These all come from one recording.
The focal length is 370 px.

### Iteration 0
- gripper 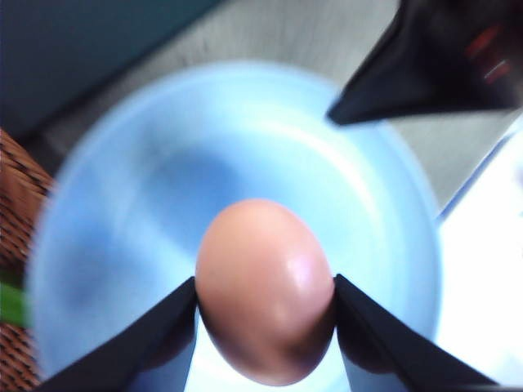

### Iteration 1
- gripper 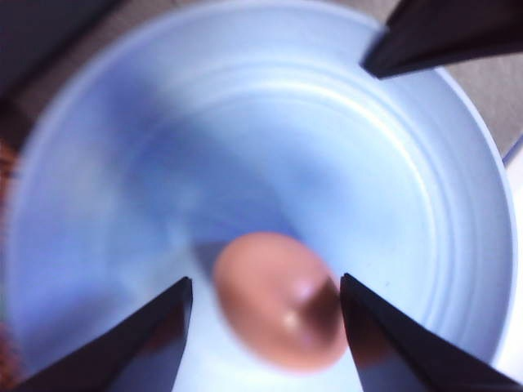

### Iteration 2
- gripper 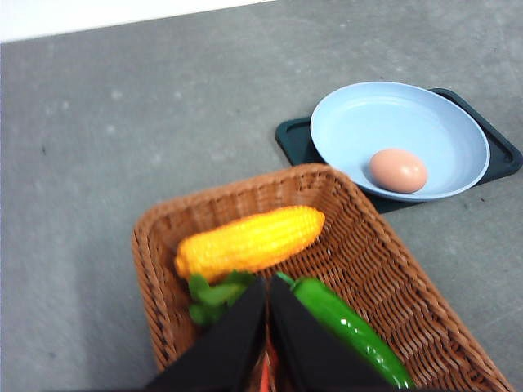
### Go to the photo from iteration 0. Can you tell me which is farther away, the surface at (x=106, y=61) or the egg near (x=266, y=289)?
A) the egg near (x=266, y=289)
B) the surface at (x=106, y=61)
B

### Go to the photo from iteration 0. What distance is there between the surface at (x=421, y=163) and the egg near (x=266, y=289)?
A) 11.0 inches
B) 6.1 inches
A

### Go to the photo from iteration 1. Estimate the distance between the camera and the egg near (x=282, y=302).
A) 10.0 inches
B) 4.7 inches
B

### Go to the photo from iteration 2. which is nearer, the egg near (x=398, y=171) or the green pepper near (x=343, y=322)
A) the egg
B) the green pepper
B

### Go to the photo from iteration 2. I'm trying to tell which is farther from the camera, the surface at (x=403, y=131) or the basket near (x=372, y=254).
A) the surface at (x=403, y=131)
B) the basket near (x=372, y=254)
A

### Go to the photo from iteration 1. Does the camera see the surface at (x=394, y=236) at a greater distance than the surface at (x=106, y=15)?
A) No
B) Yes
A

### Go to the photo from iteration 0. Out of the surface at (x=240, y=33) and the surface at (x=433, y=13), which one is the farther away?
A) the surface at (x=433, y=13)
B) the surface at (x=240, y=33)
B

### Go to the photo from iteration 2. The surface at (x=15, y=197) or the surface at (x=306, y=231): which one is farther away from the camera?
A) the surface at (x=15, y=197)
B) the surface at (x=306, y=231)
A

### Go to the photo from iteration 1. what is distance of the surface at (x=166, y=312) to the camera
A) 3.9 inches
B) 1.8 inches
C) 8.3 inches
A

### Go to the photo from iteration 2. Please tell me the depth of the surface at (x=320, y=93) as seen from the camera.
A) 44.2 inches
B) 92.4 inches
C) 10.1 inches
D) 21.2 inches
D

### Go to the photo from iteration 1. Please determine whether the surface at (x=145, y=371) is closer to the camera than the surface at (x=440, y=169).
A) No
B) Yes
B

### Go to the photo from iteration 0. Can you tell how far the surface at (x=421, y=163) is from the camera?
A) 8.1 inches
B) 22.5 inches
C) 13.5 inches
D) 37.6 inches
C

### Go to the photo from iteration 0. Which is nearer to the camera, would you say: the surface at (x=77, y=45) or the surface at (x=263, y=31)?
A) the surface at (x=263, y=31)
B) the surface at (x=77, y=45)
B

